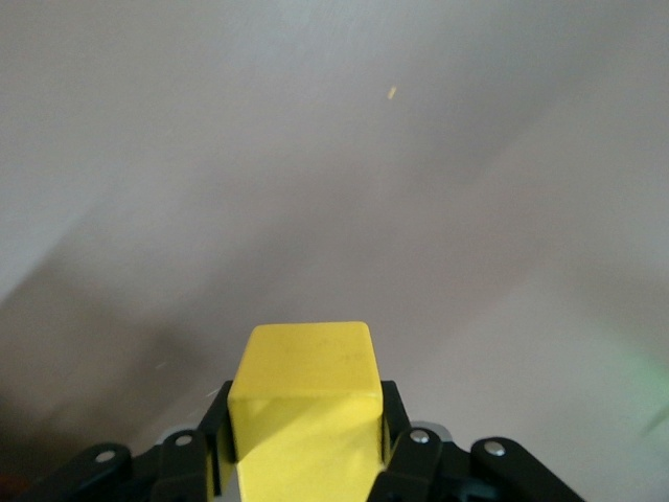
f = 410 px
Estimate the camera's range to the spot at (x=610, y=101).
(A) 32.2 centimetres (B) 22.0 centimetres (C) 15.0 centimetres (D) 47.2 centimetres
A
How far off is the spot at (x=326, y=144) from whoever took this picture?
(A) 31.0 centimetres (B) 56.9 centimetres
A
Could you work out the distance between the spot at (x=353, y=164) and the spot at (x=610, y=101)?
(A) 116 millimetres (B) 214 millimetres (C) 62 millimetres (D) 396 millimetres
B
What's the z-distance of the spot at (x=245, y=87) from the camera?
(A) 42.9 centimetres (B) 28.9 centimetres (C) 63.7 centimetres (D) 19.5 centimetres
B
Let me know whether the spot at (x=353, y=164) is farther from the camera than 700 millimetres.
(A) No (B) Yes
A
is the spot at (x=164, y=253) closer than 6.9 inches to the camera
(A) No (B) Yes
A
